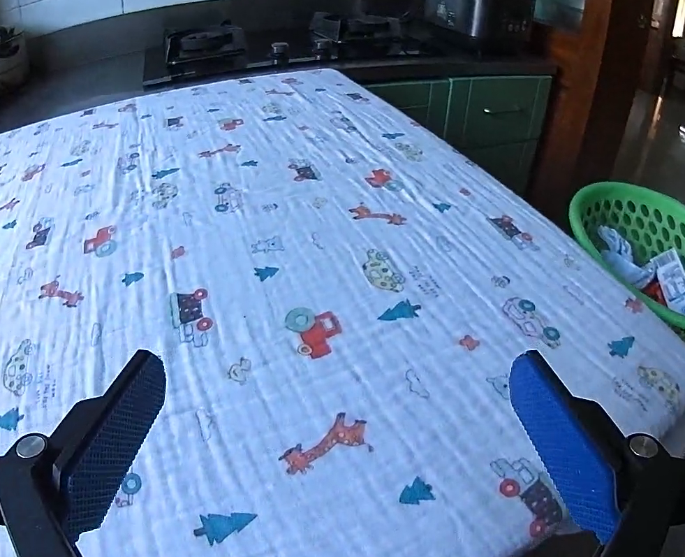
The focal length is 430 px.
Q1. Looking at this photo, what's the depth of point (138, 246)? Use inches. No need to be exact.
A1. 14 in or so.

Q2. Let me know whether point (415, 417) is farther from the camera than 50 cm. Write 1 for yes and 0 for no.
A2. 0

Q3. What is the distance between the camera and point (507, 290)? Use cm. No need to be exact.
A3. Maybe 32 cm.

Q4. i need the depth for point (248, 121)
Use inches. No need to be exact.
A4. The depth is 22 in.

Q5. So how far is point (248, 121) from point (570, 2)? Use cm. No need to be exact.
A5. They're about 112 cm apart.

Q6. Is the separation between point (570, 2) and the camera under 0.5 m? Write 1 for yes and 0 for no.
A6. 0

